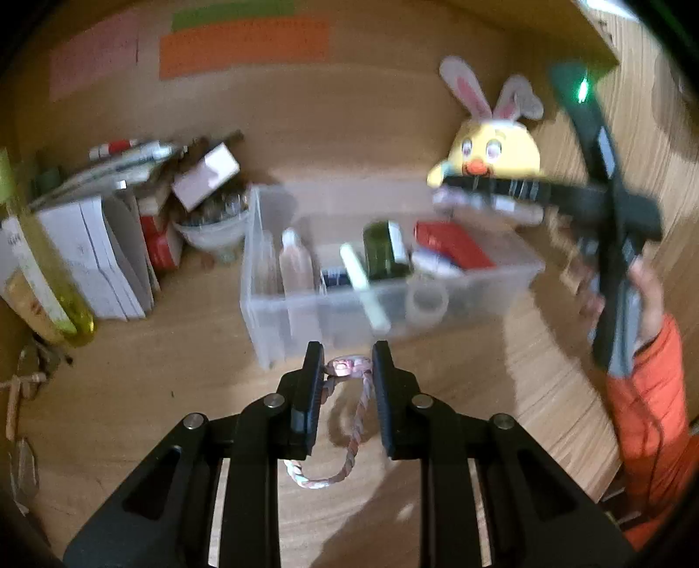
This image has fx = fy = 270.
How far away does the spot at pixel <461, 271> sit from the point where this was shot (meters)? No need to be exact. 0.25 m
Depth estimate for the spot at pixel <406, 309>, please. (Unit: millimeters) 191 mm
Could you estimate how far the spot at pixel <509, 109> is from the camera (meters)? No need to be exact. 0.29 m
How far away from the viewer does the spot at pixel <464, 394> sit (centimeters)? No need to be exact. 19 cm
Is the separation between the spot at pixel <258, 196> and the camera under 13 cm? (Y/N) N
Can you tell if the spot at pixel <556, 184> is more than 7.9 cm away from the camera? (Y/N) Y
